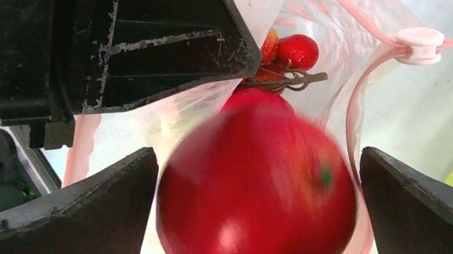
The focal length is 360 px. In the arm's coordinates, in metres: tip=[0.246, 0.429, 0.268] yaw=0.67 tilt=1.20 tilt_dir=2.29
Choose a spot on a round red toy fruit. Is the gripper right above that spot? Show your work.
Round red toy fruit: pixel (257, 193)
Spot straight below the gripper: (257, 154)
Gap right in the image ≈ 0.004 m
Gap up in the image ≈ -0.019 m
Image right, in the arm's axes = (cos(yaw), sin(yaw)) = (cos(0.67), sin(0.67)) = (0.784, 0.621)
Image up, in the arm's axes = (-sin(yaw), cos(yaw)) = (-0.621, 0.784)
Move = gap right × image right + gap up × image up = 0.004 × (0.784, 0.621) + (-0.019) × (-0.621, 0.784) = (0.015, -0.012) m
Goal = tip + move = (0.246, 0.429) + (0.015, -0.012) = (0.261, 0.417) m
Length of the move = √(0.015² + (-0.012)²) = 0.019 m
Lined up (within 0.02 m)? 0.019 < 0.02, so yes
